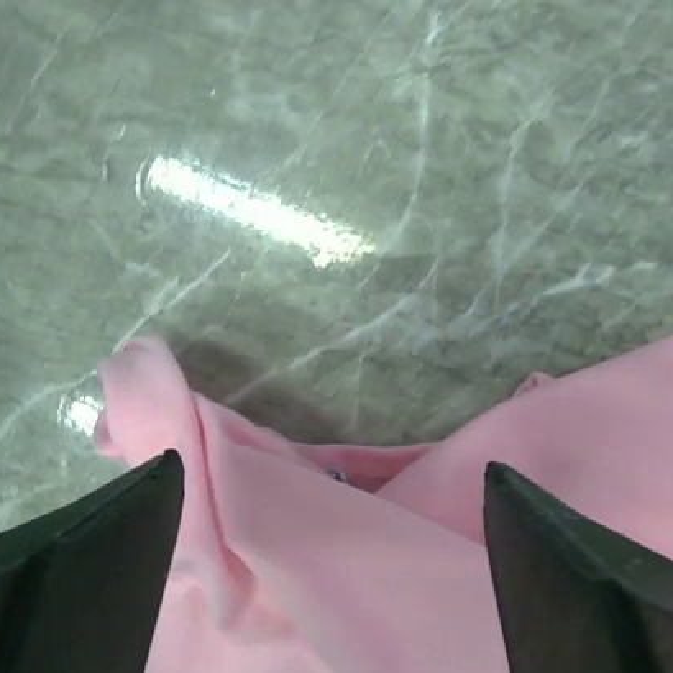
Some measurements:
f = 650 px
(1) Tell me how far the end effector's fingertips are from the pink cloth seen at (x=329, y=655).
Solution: 0.109 m
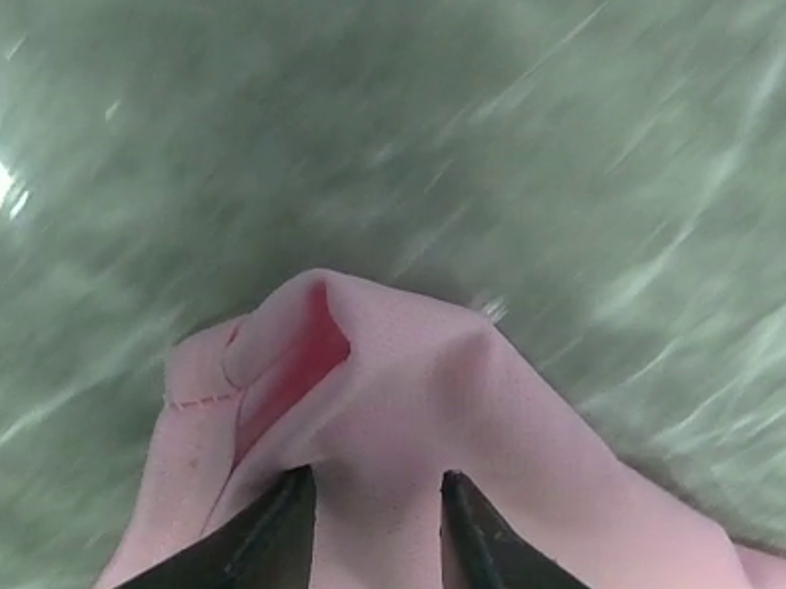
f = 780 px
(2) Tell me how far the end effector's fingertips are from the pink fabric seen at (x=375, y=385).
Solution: 0.020 m
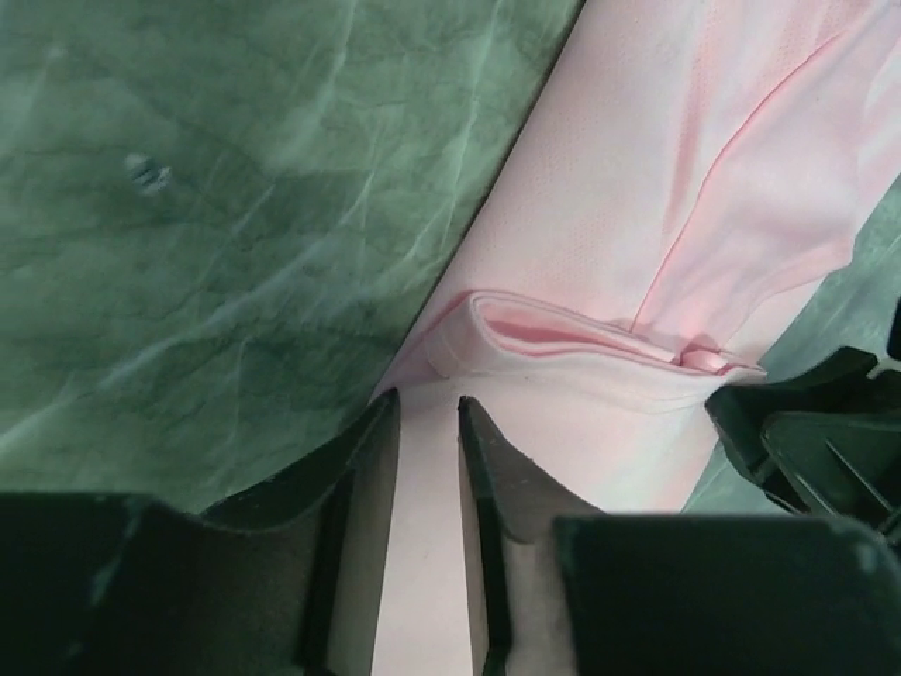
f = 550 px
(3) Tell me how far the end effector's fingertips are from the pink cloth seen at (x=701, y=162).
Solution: 0.117 m
